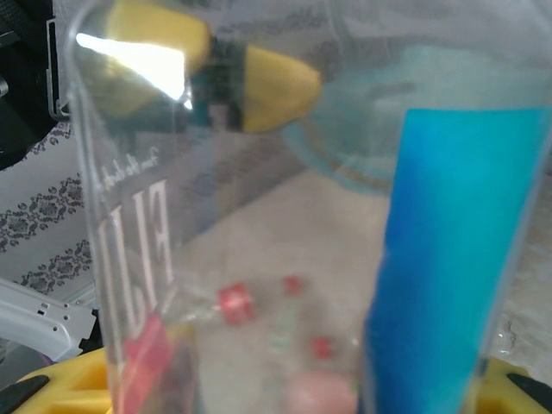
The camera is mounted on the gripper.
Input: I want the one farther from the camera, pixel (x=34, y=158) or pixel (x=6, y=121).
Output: Pixel (x=34, y=158)
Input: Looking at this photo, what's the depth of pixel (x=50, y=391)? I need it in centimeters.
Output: 5.9 cm
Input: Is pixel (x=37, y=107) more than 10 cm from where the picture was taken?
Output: Yes
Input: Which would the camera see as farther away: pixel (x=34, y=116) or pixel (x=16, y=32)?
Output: Pixel (x=34, y=116)
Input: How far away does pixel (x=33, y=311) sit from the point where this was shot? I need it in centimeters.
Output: 41.1 cm
